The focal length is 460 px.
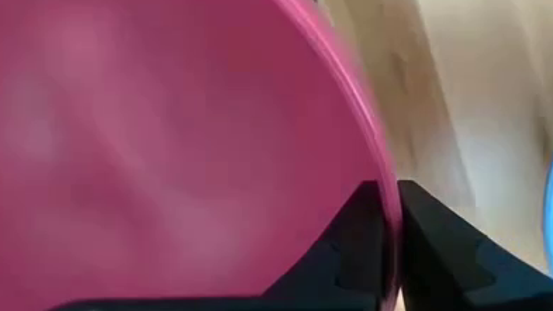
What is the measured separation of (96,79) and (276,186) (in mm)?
60

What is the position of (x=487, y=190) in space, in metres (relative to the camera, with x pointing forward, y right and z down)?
(0.221, 0.108, 0.018)

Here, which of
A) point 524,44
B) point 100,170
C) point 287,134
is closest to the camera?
point 287,134

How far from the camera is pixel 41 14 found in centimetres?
13.0

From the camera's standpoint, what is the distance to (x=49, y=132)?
14.8 cm

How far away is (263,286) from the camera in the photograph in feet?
0.453

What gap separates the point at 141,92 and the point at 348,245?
8.8cm

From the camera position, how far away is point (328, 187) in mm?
117

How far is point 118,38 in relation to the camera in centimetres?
13.0

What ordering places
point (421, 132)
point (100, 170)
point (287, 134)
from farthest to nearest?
point (421, 132) → point (100, 170) → point (287, 134)

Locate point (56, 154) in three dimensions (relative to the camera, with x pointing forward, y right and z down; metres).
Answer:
(0.150, -0.066, -0.001)

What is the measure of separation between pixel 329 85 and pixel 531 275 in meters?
0.058

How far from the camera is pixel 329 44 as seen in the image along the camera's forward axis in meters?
0.080

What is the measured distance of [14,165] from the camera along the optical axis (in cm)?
15.2

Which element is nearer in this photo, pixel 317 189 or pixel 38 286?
pixel 317 189

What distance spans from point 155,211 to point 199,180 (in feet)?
0.062

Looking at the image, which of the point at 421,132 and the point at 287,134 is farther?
the point at 421,132

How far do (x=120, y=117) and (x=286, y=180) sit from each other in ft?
0.177

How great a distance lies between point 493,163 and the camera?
217 millimetres

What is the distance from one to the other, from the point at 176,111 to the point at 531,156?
0.557 ft

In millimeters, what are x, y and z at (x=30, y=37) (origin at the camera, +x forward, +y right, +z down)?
(134, -67, -33)

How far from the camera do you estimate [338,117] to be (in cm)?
10.5

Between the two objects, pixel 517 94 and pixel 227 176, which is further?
pixel 517 94
